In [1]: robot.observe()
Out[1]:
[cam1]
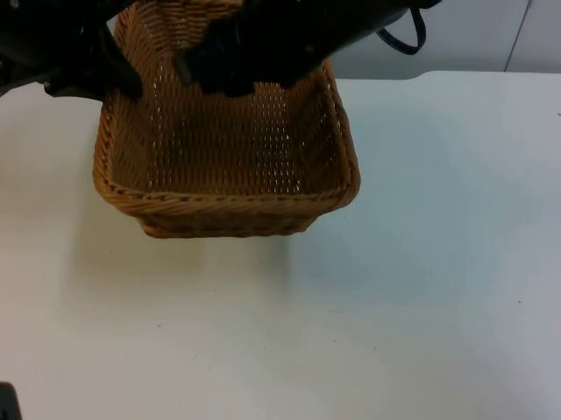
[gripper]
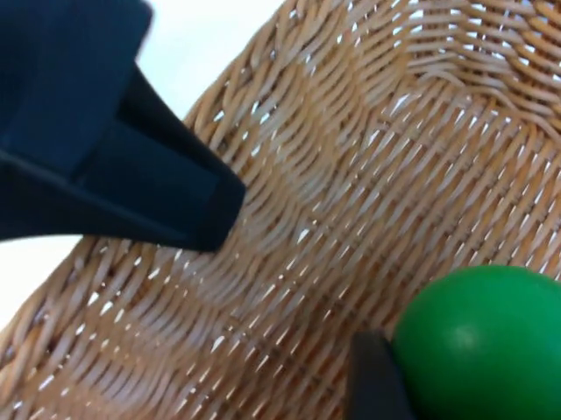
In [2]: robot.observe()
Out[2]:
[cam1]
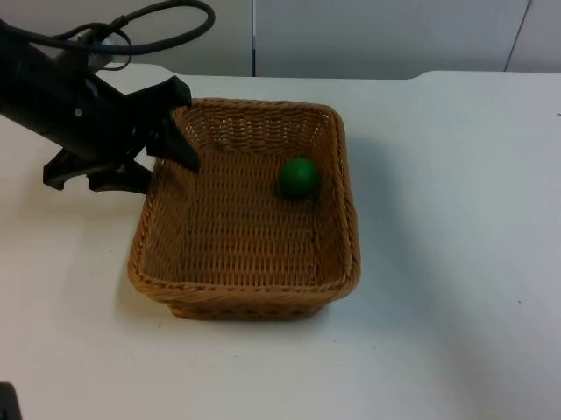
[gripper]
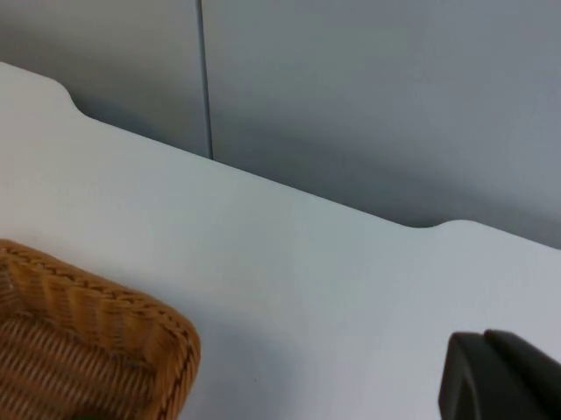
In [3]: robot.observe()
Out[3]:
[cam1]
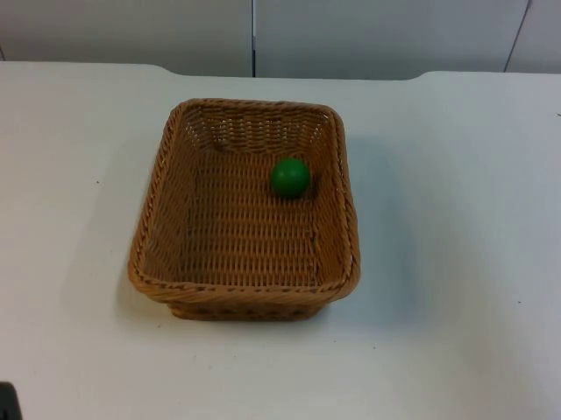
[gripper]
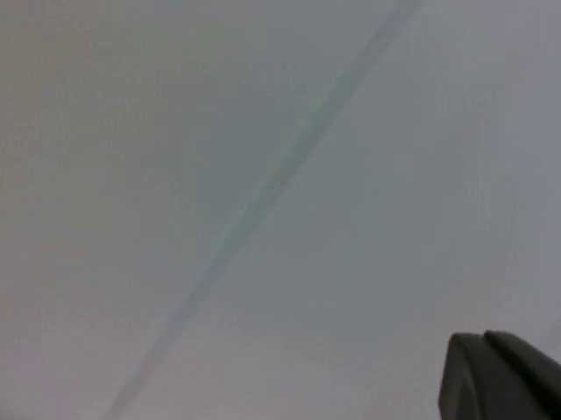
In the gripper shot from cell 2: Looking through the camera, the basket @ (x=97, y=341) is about 416 mm away.
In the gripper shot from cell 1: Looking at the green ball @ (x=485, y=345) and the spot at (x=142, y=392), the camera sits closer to the green ball @ (x=485, y=345).
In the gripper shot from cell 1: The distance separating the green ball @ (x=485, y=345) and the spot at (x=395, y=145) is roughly 132 mm.
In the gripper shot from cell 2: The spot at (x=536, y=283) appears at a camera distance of 485 mm.
